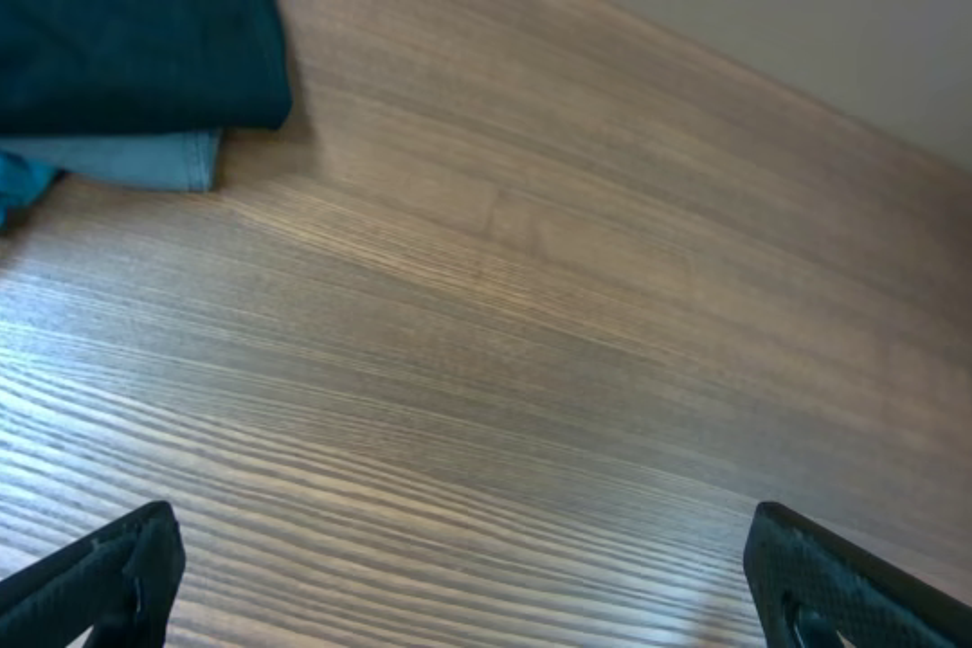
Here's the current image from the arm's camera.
**Question:** Across and up/down, how far is the black garment at (9, 65) from where the TCP is pointing in m? Use signs: + is right and up.
**Answer:** [-0.206, +0.063]

**Question:** How far does the hand need to go straight ahead to be even with the black garment at (9, 65) in m?
**Answer:** 0.213

